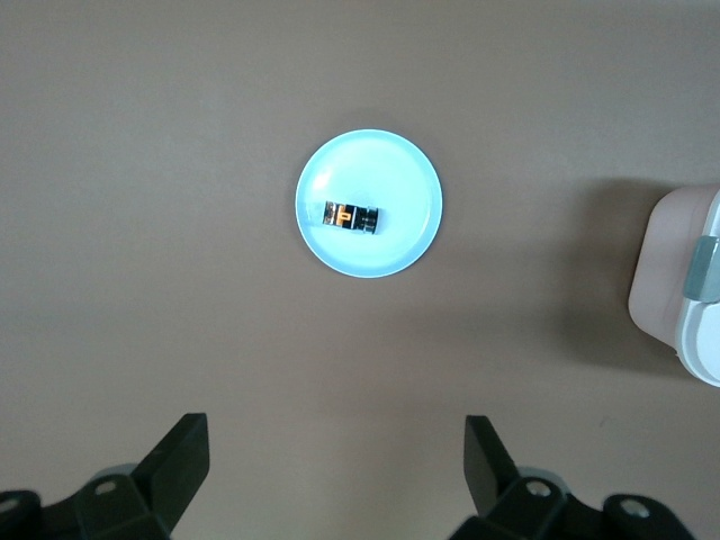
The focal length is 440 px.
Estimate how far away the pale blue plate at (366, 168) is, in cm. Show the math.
True size ≈ 18.6 cm
Opposite edges: (369, 129), (369, 277)
Size in pixels = 277 - 129 = 148 px
Distance from the camera = focal length · true size / size in pixels = 440 · 18.6 / 148 = 55.3 cm
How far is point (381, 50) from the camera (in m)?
0.539
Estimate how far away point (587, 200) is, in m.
0.571
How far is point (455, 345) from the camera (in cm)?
60.1
